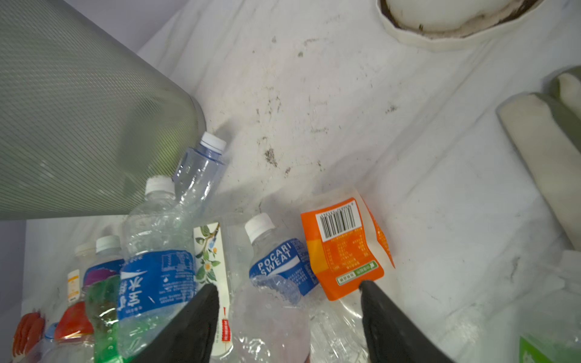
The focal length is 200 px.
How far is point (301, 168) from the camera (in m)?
0.259
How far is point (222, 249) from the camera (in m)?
0.211
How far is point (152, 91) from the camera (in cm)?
26.8
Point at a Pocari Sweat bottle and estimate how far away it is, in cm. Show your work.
Position in the image: (281, 255)
Endpoints: (249, 238), (311, 289)
Size in the image = sqrt((311 - 249)**2 + (289 - 238)**2) = 80 px
Physical size ~ 8.0 cm
Depth = focal length * physical size / size in the image = 200 * 8.0 / 80 = 20.0 cm
